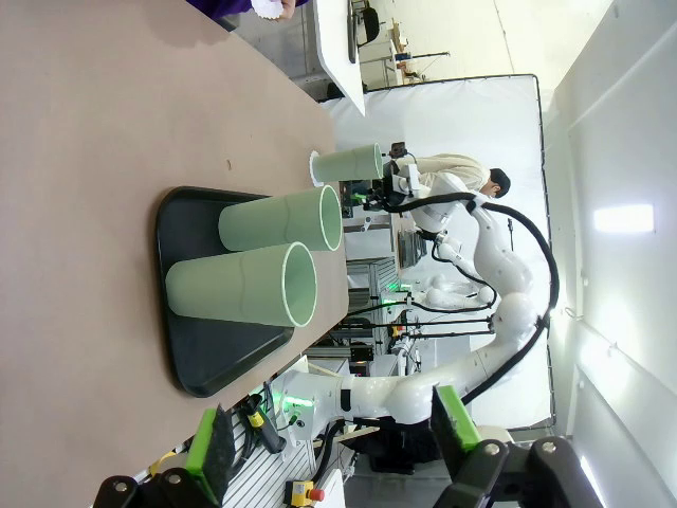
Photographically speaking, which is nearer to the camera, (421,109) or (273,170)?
(273,170)

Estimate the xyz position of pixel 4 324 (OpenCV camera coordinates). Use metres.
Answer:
(-0.250, 0.047, 0.212)

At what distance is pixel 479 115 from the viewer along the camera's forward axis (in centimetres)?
300.4

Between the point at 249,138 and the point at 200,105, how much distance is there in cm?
15.6

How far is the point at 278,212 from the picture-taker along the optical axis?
491 millimetres

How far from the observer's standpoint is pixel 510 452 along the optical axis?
0.290 feet

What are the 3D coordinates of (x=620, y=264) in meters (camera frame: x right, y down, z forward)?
(2.418, 0.017, 2.597)

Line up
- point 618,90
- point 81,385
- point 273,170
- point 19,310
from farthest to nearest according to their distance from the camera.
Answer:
1. point 618,90
2. point 273,170
3. point 81,385
4. point 19,310

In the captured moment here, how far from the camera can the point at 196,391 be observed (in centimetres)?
44.1

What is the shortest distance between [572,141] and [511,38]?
49.00 inches

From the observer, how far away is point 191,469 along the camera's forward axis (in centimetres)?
9.2

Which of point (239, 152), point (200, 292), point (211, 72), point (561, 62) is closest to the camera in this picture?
point (200, 292)

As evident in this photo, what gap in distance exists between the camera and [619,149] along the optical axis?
2452mm

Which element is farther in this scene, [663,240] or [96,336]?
[663,240]

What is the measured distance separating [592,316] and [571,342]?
50.3 centimetres

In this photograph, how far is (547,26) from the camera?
305.2 centimetres

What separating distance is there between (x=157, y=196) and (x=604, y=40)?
143.79 inches

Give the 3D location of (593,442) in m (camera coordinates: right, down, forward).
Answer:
(2.522, 1.747, 2.806)

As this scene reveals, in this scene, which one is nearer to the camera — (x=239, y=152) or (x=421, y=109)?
(x=239, y=152)

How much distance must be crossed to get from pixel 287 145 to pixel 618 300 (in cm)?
316.8

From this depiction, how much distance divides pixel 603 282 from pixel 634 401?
1.13m

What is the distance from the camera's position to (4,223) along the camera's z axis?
0.21 meters

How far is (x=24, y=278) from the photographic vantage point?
0.23 meters
